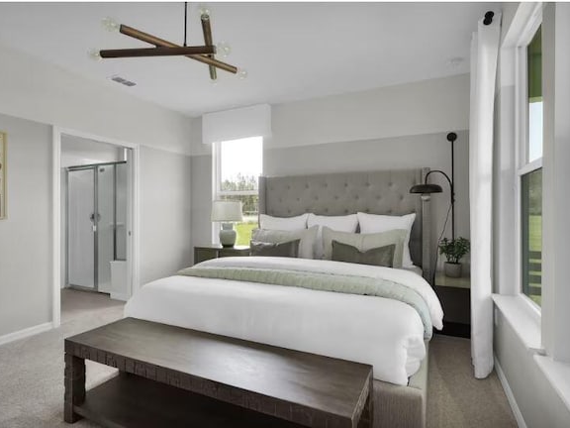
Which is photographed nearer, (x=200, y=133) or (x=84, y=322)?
(x=84, y=322)

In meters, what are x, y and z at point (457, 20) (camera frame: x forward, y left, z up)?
(2.40, -1.30, 1.46)

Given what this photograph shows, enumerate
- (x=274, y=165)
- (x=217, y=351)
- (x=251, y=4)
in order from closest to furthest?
(x=217, y=351), (x=251, y=4), (x=274, y=165)

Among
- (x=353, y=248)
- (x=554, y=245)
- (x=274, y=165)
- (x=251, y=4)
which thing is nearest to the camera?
(x=554, y=245)

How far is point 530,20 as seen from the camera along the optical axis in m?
1.83

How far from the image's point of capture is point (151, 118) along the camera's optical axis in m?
4.29

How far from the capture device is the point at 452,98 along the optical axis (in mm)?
3299

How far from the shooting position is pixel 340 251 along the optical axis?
9.26ft

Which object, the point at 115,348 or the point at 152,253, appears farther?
the point at 152,253

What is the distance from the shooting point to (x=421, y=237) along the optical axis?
327cm

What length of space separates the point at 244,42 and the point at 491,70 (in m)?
1.91

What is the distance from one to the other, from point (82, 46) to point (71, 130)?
0.92 m

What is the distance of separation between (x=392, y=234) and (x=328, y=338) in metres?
1.51

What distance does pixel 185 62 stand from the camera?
3138 millimetres

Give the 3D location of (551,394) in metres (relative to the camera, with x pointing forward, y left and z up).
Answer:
(1.24, -1.05, -0.71)

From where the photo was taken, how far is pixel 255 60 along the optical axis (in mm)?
3081

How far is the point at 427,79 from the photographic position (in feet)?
11.2

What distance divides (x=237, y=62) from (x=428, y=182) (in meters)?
2.30

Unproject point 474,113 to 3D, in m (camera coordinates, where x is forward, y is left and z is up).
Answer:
(2.38, -1.42, 0.75)

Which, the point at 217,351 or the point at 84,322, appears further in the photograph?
the point at 84,322

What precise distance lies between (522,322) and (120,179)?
4.71 meters

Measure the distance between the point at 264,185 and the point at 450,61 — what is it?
2425 mm

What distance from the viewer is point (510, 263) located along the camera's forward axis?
7.18ft
